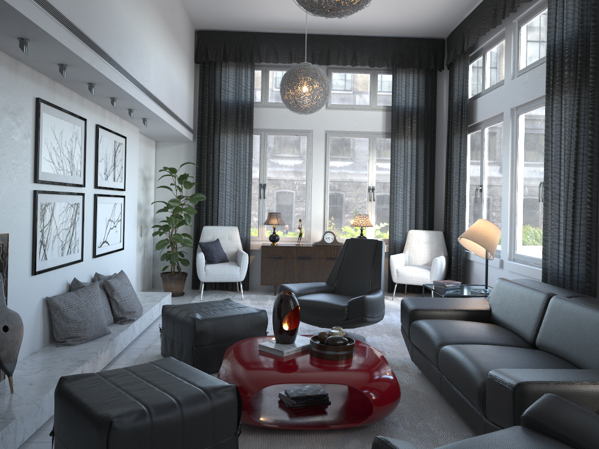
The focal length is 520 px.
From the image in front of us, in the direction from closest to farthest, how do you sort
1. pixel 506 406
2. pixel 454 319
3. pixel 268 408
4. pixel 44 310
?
pixel 506 406
pixel 268 408
pixel 44 310
pixel 454 319

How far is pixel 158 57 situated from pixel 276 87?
91.3 inches

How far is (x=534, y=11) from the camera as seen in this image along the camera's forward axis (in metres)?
4.65

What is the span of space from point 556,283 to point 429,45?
3790mm

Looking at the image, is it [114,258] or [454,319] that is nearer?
[454,319]

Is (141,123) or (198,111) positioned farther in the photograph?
(198,111)

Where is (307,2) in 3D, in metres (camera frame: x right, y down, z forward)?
(0.04, -1.01, 2.59)

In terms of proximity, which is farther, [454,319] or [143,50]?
[143,50]

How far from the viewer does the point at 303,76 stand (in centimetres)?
499

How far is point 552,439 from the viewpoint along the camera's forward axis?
5.49 ft

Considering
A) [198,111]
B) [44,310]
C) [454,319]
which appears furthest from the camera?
[198,111]

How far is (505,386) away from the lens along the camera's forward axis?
208cm

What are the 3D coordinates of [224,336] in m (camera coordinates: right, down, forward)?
(-0.49, 0.86, 3.37)

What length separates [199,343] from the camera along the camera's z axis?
328 cm

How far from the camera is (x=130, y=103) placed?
164 inches

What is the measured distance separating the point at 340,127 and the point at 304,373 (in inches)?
184

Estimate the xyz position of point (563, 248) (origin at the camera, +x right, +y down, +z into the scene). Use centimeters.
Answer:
(199, 34, 392)

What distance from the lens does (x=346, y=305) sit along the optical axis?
3878 millimetres

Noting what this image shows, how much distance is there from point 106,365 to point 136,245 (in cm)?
255

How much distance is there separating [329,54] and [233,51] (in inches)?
47.8

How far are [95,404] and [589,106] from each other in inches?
140

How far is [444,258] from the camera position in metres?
6.18

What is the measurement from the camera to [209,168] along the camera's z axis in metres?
6.58
